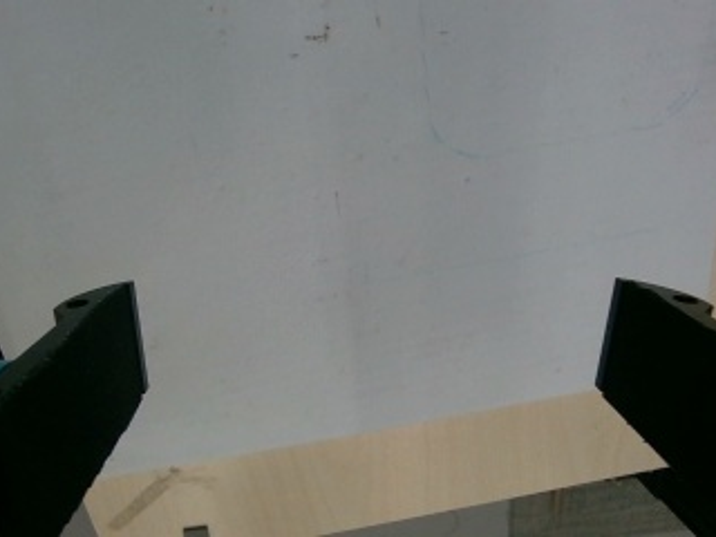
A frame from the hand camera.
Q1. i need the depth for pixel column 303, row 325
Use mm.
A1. Approximately 340 mm

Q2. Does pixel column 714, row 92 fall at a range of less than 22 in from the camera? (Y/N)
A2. Y

